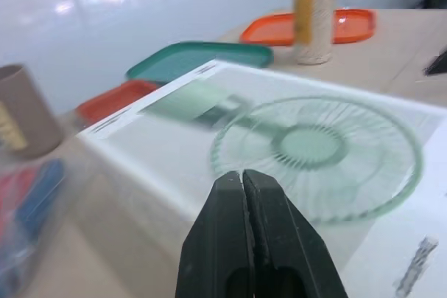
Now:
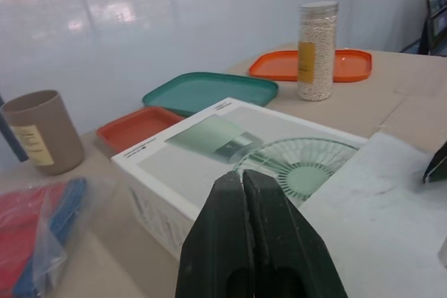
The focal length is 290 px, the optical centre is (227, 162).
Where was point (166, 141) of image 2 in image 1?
[139, 112]
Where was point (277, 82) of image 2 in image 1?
[272, 48]
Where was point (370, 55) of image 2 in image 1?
[372, 13]
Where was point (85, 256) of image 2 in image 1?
[59, 246]
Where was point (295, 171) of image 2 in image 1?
[291, 135]
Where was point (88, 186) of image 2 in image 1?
[65, 169]
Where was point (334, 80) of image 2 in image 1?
[334, 42]
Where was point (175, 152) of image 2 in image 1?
[148, 122]
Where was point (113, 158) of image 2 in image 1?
[80, 135]
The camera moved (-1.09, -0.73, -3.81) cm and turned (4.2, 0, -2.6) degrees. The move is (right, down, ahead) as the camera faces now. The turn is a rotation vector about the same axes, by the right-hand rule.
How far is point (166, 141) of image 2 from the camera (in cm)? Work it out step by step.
Match in image 1: (139, 112)
Lens distortion: small
Without the rotation = (139, 112) rotated by (-4.2, 0, 2.6) degrees = (142, 130)
Shift in x = 142 - 166 = -24 px
Pixels from centre = 142 - 227 = -85 px
Depth = (focal length * move right - pixels from centre * move ahead) / shift = (290 * (-1.09) - (-85) * (-3.81)) / (-24) = (-316.1 - 323.85) / (-24) = -639.95 / (-24) = 26.7 cm
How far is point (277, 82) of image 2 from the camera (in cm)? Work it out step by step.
Match in image 1: (272, 48)
Lens distortion: small
Without the rotation = (272, 48) rotated by (-4.2, 0, 2.6) degrees = (275, 74)
Shift in y = 74 - 82 = -8 px, too small to triangulate
Depth ≈ 60.2 cm
